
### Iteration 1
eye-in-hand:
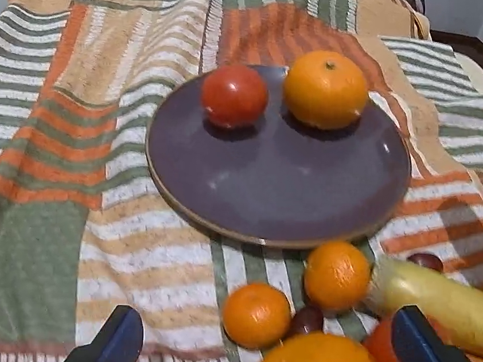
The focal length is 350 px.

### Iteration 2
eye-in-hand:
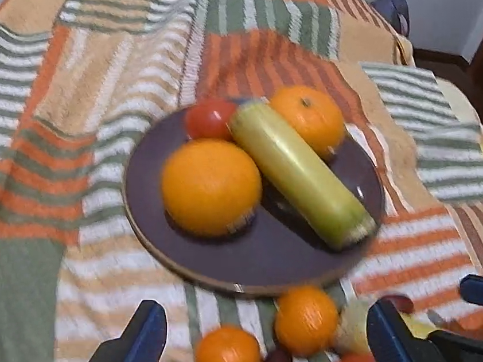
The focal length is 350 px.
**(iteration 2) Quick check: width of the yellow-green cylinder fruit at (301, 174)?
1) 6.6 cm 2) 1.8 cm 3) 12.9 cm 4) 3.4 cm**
4

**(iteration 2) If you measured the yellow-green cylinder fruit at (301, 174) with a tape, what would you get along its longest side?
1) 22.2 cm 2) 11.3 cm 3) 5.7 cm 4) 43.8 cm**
2

